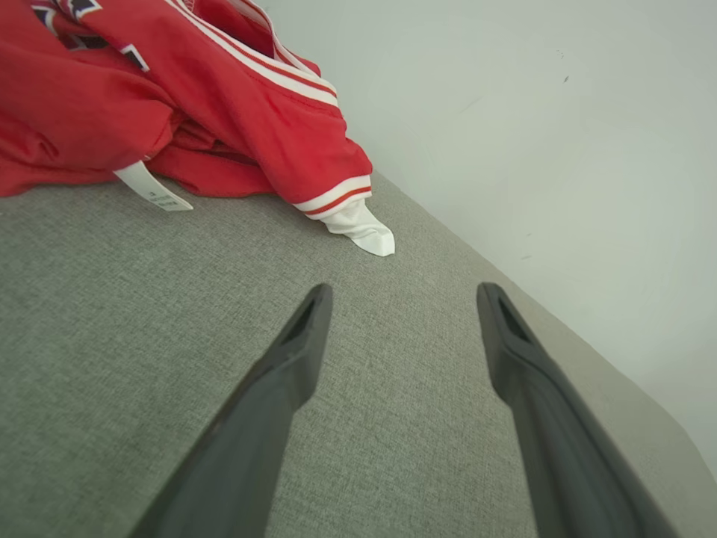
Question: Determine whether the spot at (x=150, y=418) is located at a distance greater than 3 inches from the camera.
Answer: yes

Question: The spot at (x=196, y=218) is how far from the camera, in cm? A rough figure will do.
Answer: I'd estimate 21 centimetres.

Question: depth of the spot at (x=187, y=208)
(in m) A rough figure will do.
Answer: It's roughly 0.19 metres from the lens.

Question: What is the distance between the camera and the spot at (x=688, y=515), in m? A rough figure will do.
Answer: That's 0.33 metres.

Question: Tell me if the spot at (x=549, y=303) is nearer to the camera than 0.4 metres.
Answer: no

